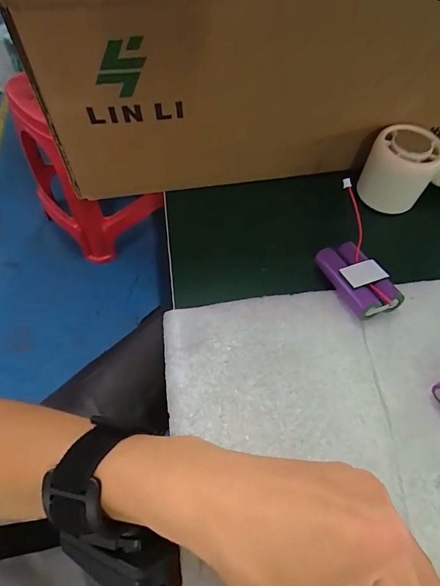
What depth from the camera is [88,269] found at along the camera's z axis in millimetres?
1219

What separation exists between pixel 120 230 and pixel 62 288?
0.273 meters

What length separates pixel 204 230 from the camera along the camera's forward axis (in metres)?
0.385

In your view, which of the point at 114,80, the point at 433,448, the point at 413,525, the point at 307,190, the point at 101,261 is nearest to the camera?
the point at 413,525

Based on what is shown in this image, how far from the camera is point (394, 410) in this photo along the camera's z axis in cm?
24.1

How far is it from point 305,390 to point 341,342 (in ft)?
0.147

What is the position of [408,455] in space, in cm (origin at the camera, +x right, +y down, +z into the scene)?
(11.6, 10.0, 22.8)

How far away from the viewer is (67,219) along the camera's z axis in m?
1.102

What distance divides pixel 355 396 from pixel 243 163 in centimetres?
29.5

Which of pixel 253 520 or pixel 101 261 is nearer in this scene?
pixel 253 520

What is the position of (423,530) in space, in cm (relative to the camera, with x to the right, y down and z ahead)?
(11.4, 13.3, 20.7)

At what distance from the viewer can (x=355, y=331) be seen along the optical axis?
0.887 ft

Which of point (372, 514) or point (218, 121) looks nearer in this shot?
point (372, 514)

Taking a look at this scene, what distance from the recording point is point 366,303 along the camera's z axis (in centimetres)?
26.6

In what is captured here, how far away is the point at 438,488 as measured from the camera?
221mm

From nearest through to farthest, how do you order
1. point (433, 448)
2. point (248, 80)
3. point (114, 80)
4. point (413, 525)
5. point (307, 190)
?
1. point (413, 525)
2. point (433, 448)
3. point (114, 80)
4. point (248, 80)
5. point (307, 190)

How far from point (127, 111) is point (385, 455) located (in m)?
0.287

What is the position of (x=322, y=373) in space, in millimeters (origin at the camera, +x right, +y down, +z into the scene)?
(70, 55, 255)

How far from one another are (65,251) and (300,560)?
48.47 inches

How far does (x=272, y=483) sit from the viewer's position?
166 millimetres

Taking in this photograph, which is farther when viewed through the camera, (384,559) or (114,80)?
(114,80)

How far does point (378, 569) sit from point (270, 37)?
1.131ft

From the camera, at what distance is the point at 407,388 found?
24.9 centimetres
